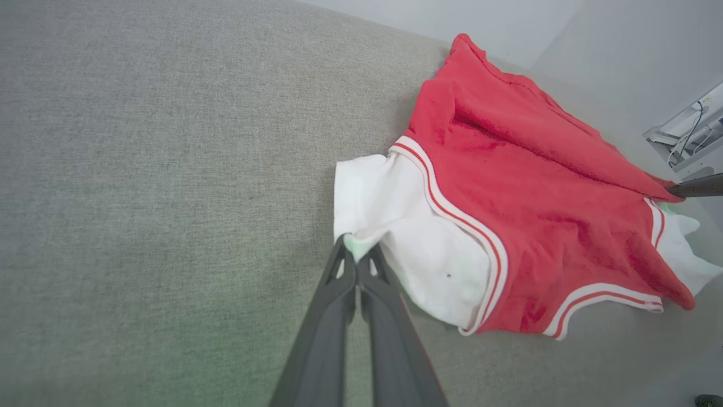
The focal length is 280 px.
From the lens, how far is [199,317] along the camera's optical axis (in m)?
0.128

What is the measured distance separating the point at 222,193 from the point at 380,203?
0.294 feet

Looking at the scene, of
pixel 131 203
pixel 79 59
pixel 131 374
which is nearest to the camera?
pixel 131 374

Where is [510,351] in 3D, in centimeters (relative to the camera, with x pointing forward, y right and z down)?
(16.8, 9.4, 9.7)

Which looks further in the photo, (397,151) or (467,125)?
(467,125)

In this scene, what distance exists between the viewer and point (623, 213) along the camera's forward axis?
0.261 metres

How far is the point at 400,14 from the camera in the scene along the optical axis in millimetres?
530

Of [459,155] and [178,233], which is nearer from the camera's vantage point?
[178,233]

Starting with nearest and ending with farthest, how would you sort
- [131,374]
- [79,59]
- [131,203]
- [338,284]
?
[338,284]
[131,374]
[131,203]
[79,59]

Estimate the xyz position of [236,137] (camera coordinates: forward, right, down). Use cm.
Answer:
(17.5, -7.8, -3.7)

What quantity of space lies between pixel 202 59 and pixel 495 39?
2.139ft

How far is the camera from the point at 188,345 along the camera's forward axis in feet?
0.401

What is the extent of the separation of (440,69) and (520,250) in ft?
0.655

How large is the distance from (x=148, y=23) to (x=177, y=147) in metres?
0.141

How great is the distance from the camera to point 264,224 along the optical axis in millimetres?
154

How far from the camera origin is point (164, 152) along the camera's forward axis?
0.156 meters

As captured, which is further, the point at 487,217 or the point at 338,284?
the point at 487,217

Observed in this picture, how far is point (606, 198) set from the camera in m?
0.261

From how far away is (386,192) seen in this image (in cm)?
16.7

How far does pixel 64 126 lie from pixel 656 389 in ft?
1.448

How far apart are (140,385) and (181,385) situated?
0.052 feet

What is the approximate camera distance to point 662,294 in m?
0.241

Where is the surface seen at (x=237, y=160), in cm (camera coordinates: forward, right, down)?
(16.7, -7.3, -2.2)
